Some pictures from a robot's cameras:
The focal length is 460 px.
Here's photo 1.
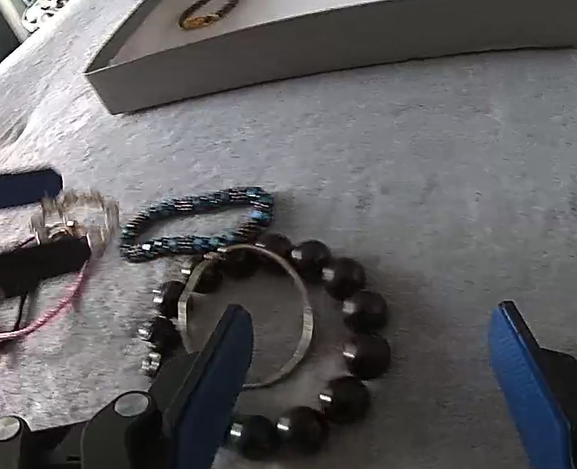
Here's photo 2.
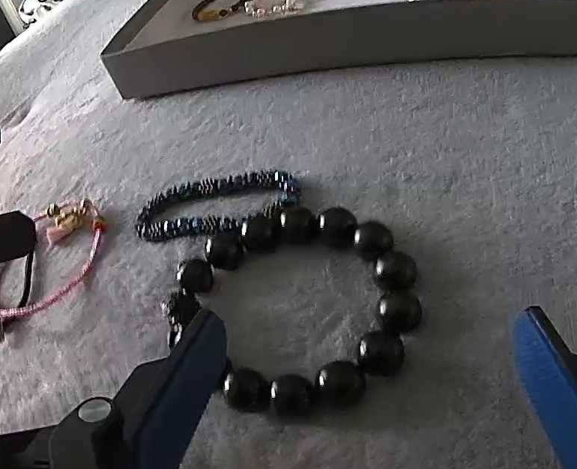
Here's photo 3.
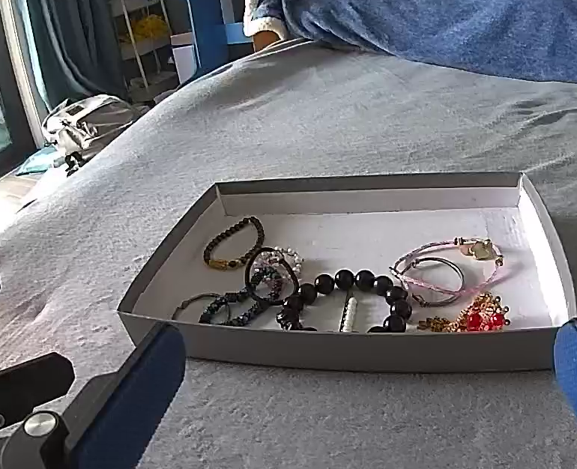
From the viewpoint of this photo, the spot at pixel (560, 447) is 0.190 metres away.
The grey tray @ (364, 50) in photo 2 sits 0.224 metres from the camera.
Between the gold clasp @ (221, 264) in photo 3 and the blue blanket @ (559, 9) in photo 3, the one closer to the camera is the gold clasp.
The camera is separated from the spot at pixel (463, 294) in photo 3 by 0.302 metres.
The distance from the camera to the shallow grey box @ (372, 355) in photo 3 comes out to 0.253 metres.
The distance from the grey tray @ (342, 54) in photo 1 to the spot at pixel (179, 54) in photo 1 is 0.089 metres.
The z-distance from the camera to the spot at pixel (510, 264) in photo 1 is 0.137 metres.
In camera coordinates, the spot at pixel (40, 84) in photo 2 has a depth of 0.367 metres.
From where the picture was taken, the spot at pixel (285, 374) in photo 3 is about 0.277 metres away.
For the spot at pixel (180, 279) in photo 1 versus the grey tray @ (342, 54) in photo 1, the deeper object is the grey tray @ (342, 54) in photo 1.
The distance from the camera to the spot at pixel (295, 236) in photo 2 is 0.169 metres.
